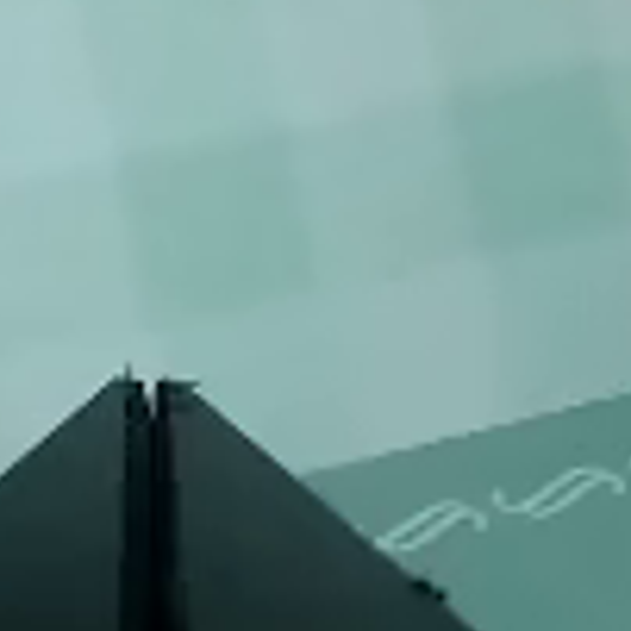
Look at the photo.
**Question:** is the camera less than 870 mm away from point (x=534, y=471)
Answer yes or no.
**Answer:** yes

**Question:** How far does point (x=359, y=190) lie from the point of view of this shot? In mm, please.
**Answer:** 336 mm or so.

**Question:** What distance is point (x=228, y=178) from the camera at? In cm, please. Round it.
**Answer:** It's about 33 cm away.

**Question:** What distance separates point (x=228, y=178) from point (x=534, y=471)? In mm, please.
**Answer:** They're about 98 mm apart.

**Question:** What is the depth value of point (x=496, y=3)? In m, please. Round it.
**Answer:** I'd estimate 0.34 m.

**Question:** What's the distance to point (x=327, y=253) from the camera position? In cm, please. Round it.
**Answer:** I'd estimate 34 cm.

